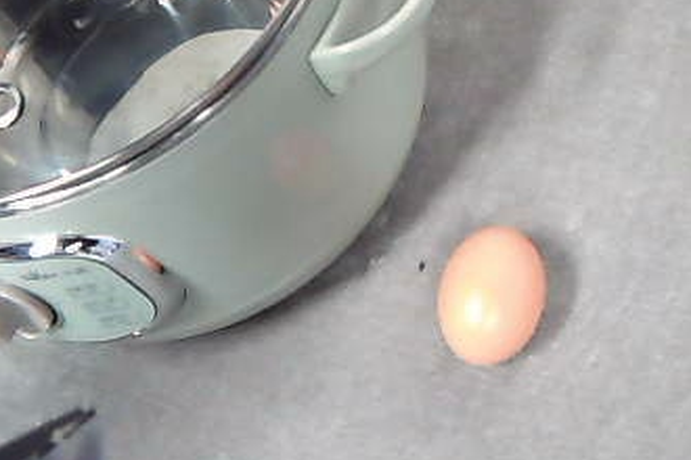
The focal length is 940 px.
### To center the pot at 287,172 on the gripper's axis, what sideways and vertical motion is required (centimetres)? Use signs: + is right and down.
(-6.0, 2.8)

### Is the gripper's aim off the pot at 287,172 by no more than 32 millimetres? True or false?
false

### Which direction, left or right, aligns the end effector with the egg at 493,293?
right

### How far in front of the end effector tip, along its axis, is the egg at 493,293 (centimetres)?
22.3

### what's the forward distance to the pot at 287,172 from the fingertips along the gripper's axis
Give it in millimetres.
227

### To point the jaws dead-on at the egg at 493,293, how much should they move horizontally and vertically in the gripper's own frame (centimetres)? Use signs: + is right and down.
(1.8, 7.6)

